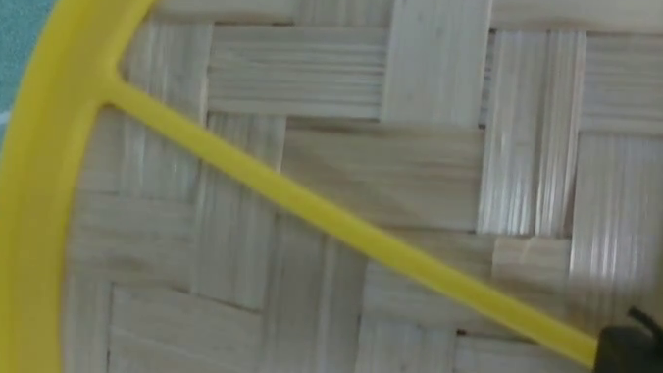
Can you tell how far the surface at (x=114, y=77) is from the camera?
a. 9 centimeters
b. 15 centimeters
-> b
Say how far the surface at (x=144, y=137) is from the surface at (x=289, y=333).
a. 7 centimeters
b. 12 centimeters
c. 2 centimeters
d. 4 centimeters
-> d
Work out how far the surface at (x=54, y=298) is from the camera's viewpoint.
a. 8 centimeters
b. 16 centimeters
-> b
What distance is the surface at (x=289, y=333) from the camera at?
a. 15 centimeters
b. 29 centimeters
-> a
